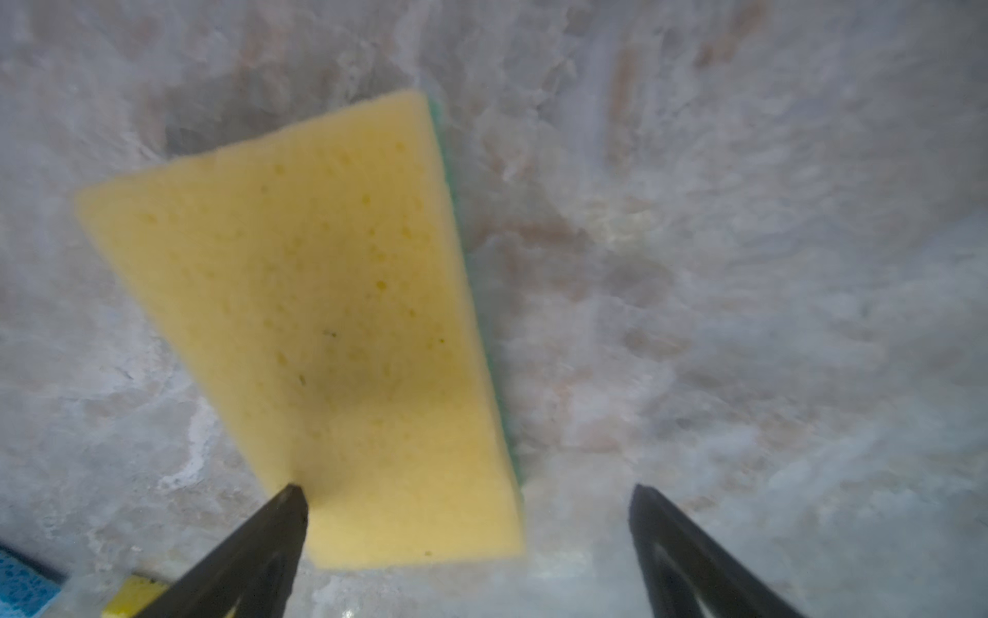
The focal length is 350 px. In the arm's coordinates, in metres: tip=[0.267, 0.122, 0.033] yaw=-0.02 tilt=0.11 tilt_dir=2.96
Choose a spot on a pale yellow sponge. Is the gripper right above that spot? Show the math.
Pale yellow sponge: pixel (283, 245)
Spot straight below the gripper: (466, 488)
Gap right in the image ≈ -0.039 m
Gap up in the image ≈ 0.065 m
Image right, in the arm's axes = (cos(yaw), sin(yaw)) = (cos(-0.02), sin(-0.02)) = (1.000, -0.020)
Image up, in the arm's axes = (-sin(yaw), cos(yaw)) = (0.020, 1.000)
Move = gap right × image right + gap up × image up = -0.039 × (1.000, -0.020) + 0.065 × (0.020, 1.000) = (-0.038, 0.066) m
New position = tip + move = (0.267, 0.122) + (-0.038, 0.066) = (0.229, 0.188) m
Distance to move = √((-0.038)² + 0.066²) = 0.076 m
Lined up (within 0.02 m)? 0.076 ≥ 0.02, so no
